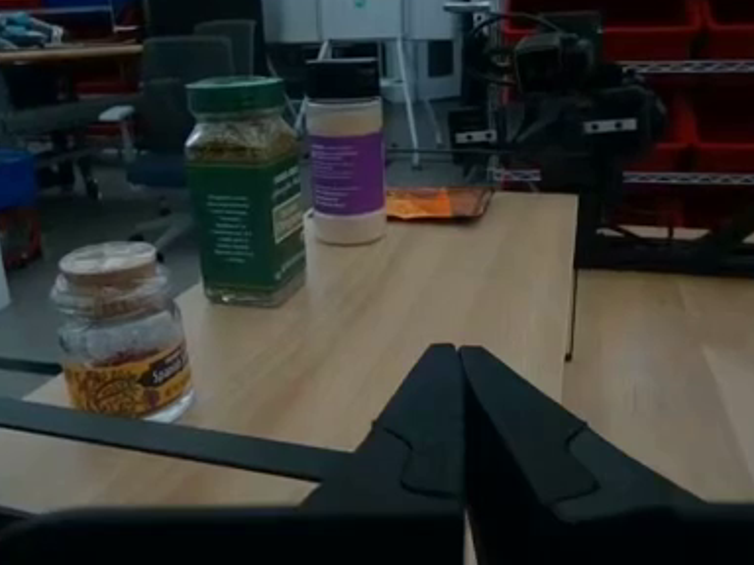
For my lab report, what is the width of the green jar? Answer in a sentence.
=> That'd be about 2.1 inches.
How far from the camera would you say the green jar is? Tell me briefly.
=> 11.8 inches.
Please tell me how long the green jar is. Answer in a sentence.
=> It comes to about 4.5 inches.
